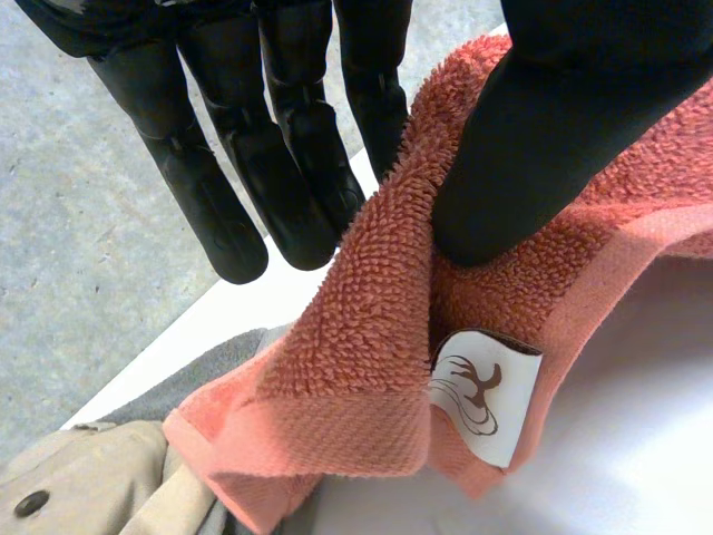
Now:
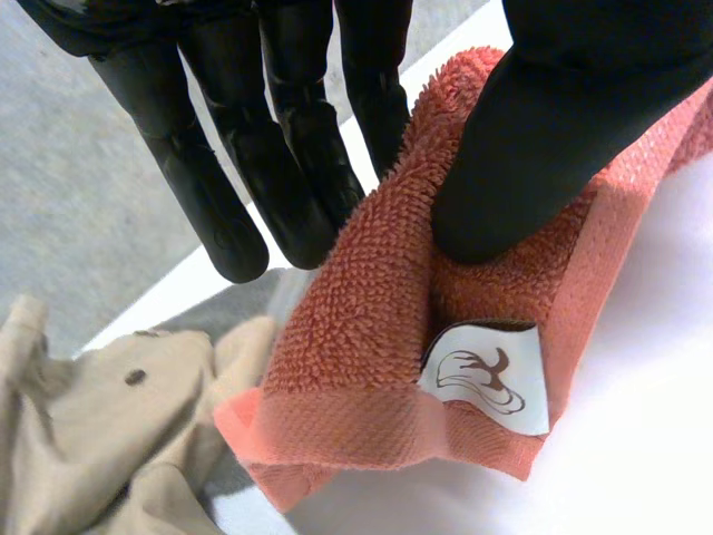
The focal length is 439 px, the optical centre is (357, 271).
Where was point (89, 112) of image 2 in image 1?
[49, 166]
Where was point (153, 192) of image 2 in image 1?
[126, 253]
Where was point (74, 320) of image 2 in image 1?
[31, 411]
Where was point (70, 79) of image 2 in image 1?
[27, 132]
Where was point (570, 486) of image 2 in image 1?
out of view
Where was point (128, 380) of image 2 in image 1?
[21, 510]
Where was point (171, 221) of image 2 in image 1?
[148, 285]
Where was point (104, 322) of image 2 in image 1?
[69, 411]
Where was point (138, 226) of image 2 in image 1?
[110, 293]
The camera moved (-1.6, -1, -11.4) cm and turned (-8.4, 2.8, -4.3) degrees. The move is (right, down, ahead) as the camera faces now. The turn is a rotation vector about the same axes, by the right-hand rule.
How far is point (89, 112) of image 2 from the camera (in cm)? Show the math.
Same point in image 1: (49, 166)
Lens distortion: small
Without the rotation = (49, 166) rotated by (8.4, -2.8, 4.3) degrees = (10, 63)
Disparity in x = 10 - 89 = -79 px
Pixels from centre = 10 - 357 = -347 px
Depth = (focal length · move right - pixels from centre · move ahead) / disparity = (439 · (-1.6) - (-347) · (-11.4)) / (-79) = (-702.4 - 3955.8) / (-79) = -4658.2 / (-79) = 59.0 cm
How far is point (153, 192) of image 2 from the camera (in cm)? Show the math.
Same point in image 1: (126, 253)
Lens distortion: small
Without the rotation = (126, 253) rotated by (8.4, -2.8, 4.3) degrees = (97, 167)
Disparity in x = 97 - 153 = -56 px
Pixels from centre = 97 - 357 = -260 px
Depth = (focal length · move right - pixels from centre · move ahead) / disparity = (439 · (-1.6) - (-260) · (-11.4)) / (-56) = (-702.4 - 2964) / (-56) = -3666.4 / (-56) = 65.5 cm
